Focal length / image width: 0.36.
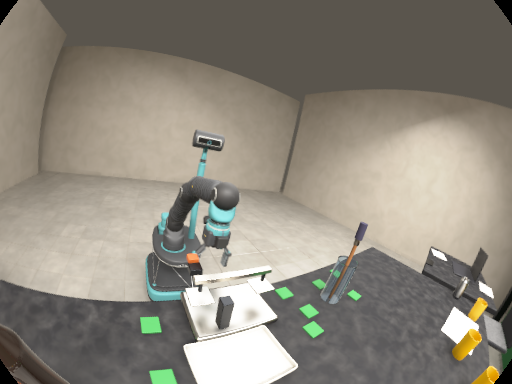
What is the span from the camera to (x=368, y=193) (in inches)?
138.28

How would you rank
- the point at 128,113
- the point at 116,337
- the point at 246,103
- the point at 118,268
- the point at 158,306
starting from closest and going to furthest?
1. the point at 116,337
2. the point at 158,306
3. the point at 118,268
4. the point at 128,113
5. the point at 246,103

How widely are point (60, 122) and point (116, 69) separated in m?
1.886

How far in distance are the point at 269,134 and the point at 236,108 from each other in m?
1.322

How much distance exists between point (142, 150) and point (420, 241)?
20.620 feet

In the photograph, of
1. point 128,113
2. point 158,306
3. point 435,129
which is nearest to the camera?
point 158,306

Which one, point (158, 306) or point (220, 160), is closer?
point (158, 306)

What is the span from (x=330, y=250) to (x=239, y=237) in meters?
1.395

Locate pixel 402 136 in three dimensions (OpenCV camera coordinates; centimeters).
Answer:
(300.6, -113.9, 282.0)

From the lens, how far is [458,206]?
1.797 metres

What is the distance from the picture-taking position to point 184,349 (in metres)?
0.251

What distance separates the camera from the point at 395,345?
289 mm

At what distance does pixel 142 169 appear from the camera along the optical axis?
153.44 inches

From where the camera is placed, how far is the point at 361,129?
12.062 feet

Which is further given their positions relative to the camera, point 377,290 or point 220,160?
point 220,160

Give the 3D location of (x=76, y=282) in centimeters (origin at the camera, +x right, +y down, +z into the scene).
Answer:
(-139.0, 70.1, 80.9)

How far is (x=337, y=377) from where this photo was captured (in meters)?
0.228

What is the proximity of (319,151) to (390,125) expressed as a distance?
210.5cm

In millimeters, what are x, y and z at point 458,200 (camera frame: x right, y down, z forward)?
(3546, 149, 1804)

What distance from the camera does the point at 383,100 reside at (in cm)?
311.8

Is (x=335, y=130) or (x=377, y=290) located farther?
(x=335, y=130)

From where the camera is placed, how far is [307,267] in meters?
2.002

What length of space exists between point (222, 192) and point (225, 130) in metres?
4.603
